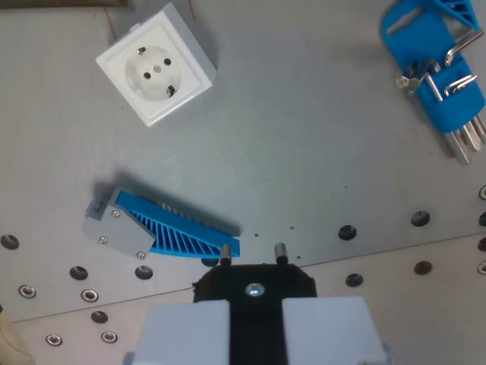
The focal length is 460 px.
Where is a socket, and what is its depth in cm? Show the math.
Position in the image: (159, 68)
Edges: (119, 91), (195, 40)
Span in the image = √((195 − 119)² + (91 − 40)²) = 92 px
Actual span ≈ 7.0 cm
Depth = focal length × actual span / span in the image = 460 × 7.0 / 92 = 35.0 cm
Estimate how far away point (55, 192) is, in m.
0.429
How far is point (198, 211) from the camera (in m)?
0.443
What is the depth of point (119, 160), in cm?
41.6
